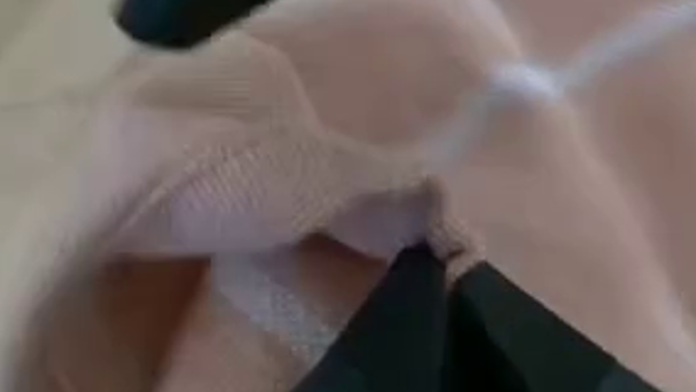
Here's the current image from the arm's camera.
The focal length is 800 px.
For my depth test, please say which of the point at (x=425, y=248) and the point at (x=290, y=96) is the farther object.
The point at (x=290, y=96)

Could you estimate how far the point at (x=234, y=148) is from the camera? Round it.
4 inches

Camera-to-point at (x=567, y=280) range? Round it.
6 inches

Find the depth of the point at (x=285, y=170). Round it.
4 inches

